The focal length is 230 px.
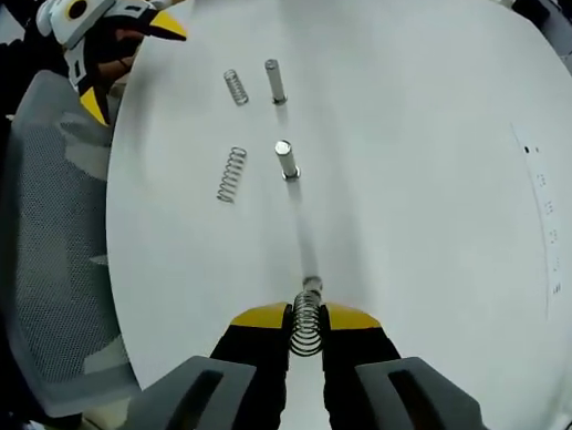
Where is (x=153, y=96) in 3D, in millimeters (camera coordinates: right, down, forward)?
(-191, -162, 262)

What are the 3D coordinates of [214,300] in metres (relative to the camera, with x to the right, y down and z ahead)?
(-0.070, 0.082, 0.208)

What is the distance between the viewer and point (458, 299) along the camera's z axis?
178mm

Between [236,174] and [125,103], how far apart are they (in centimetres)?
24.4

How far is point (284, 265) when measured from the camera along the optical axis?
0.21 meters

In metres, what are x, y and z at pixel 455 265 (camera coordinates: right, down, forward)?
(0.166, 0.053, 0.184)

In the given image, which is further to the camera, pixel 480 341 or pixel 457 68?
pixel 457 68

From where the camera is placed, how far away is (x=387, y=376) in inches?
2.02

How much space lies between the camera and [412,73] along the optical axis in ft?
0.73

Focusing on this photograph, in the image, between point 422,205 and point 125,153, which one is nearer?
point 422,205

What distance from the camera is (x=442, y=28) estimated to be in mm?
232

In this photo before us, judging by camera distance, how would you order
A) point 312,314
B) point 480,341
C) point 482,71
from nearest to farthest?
1. point 312,314
2. point 480,341
3. point 482,71

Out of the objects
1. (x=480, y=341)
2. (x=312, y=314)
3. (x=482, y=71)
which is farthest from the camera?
(x=482, y=71)

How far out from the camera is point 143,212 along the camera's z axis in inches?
9.15

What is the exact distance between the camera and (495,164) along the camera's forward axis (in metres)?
0.19

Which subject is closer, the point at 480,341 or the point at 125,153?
the point at 480,341

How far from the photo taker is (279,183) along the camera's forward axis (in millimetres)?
218

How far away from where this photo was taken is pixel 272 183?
219 millimetres

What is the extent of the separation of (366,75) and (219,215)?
0.23 m

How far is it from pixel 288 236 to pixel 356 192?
0.07m

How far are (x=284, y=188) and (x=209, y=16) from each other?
35.7 centimetres

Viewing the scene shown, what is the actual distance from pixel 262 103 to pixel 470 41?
0.39 metres

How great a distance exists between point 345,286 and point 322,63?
24.8 centimetres
